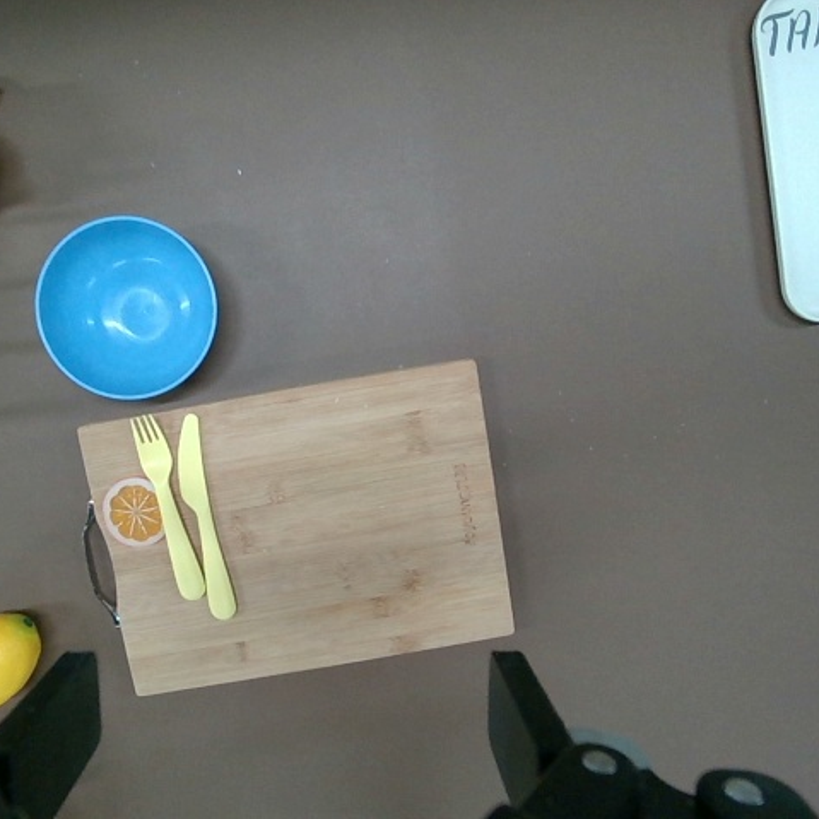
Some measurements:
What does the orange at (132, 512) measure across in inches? 1.8
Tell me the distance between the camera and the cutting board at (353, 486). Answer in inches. 21.5
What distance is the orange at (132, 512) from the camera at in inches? 21.4
